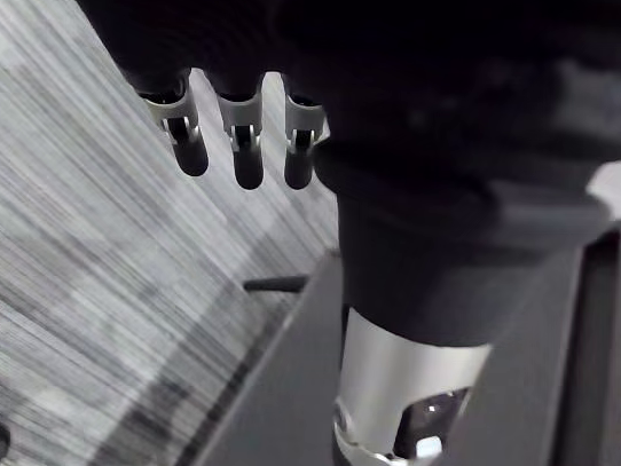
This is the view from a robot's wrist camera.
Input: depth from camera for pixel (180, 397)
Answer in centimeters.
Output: 65.9 cm
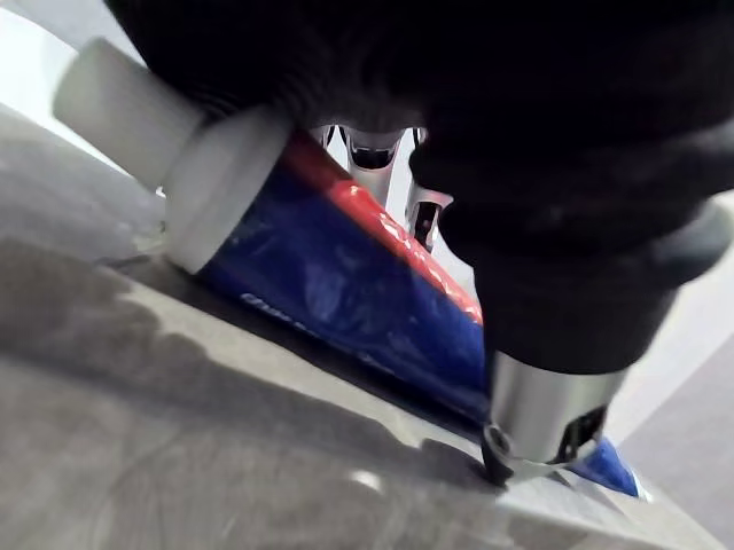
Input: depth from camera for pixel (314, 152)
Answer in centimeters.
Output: 7.0 cm
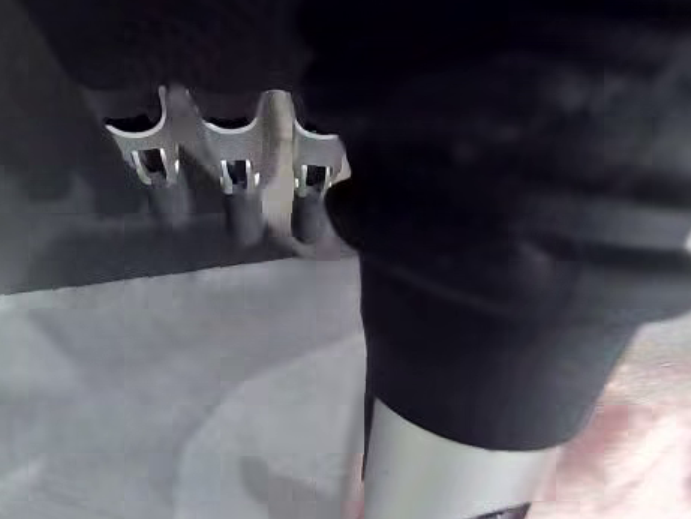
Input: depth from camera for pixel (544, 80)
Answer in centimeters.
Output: 5.0 cm
